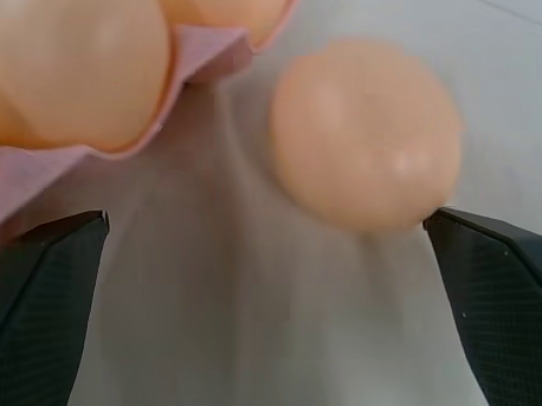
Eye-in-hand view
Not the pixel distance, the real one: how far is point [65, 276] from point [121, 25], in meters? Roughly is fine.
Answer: approximately 0.04 m
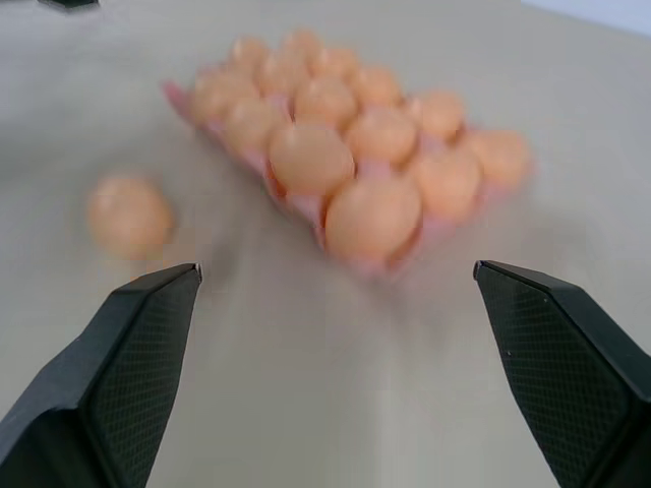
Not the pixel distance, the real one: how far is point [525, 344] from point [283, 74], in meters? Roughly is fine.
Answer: approximately 0.24 m
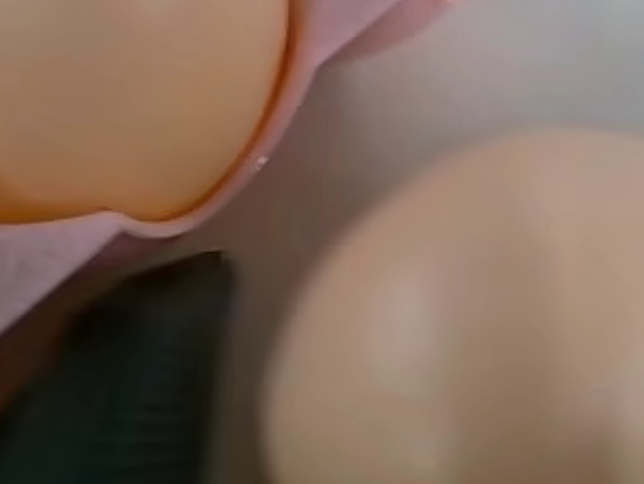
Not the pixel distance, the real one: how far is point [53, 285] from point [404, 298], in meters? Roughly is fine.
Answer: approximately 0.03 m
